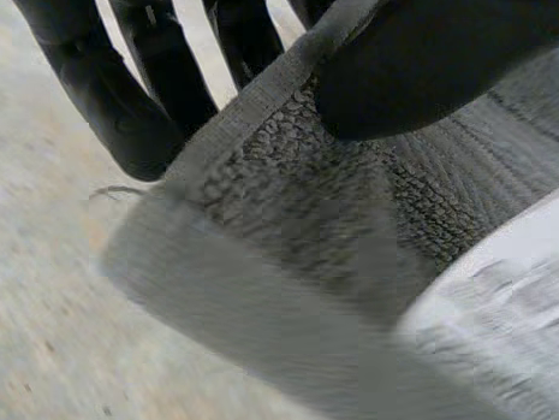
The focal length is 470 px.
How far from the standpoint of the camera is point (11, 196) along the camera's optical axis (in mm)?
538

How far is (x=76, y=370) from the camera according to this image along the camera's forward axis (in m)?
0.497

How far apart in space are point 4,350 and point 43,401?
6.8 centimetres

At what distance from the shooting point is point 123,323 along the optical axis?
50.7 cm

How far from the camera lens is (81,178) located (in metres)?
0.546

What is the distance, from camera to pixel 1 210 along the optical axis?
21.01 inches

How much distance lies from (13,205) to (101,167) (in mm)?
105

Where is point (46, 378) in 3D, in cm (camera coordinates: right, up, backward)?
(-24.1, -17.3, -49.5)

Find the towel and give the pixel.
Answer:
(305, 191)

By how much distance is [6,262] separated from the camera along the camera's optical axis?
0.520 meters

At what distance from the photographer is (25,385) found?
0.492m

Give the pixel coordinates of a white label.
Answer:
(533, 300)

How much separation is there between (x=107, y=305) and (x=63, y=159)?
180mm

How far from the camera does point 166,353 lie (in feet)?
1.649

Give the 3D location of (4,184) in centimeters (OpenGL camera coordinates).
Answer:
(-31.7, 2.9, -54.0)
